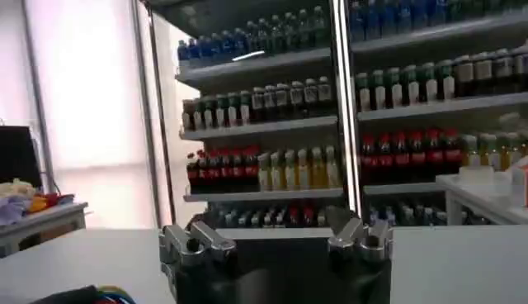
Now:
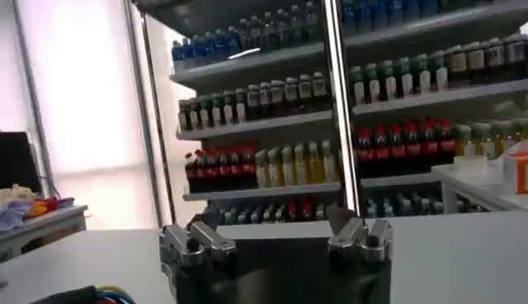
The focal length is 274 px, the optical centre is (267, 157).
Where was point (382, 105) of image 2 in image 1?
[387, 112]
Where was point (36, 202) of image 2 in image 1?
[36, 198]
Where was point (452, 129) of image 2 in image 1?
[457, 139]
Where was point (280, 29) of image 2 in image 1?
[287, 33]
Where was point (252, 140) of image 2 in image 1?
[256, 143]
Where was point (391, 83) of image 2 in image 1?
[397, 90]
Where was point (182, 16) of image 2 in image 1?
[189, 16]
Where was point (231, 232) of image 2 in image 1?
[231, 233]
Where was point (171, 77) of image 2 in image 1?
[176, 76]
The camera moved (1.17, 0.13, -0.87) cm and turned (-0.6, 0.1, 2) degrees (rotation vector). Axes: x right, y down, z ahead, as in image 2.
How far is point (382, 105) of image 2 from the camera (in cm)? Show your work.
Same point in image 1: (387, 112)
Lens distortion: small
With the camera's turn undone = (387, 112) rotated by (0.6, -0.1, -2) degrees = (385, 105)
Parallax in x = 385 − 382 = 3 px, too small to triangulate
Depth ≈ 129.3 cm
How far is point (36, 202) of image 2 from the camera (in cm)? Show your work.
Same point in image 1: (36, 198)
Lens distortion: small
With the camera's turn undone = (36, 198) rotated by (0.6, -0.1, -2) degrees = (37, 203)
Parallax in x = 37 − 36 = 1 px, too small to triangulate
Depth ≈ 130.5 cm
